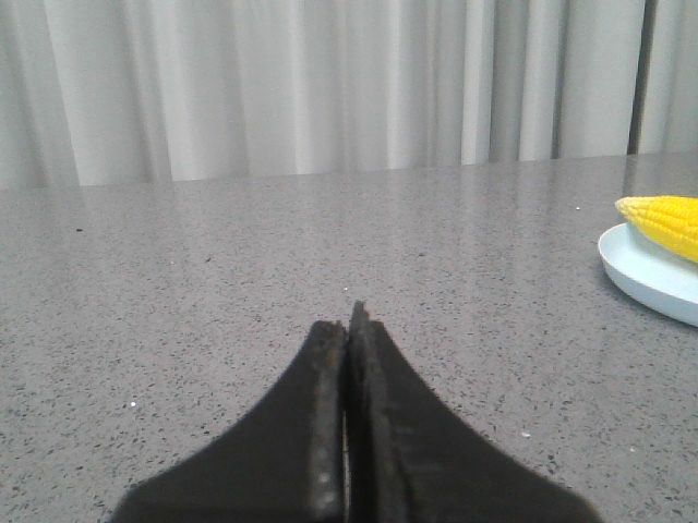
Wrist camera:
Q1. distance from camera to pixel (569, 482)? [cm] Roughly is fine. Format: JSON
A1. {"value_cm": 21}

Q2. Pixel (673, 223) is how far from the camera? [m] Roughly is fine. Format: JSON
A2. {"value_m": 0.38}

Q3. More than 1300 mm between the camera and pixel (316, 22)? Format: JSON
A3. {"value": false}

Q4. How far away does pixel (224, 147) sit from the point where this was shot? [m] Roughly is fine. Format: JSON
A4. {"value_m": 0.74}

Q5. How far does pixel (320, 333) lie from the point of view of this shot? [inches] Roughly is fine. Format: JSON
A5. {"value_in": 4}

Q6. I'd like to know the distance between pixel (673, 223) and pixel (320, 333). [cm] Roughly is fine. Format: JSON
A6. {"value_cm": 36}

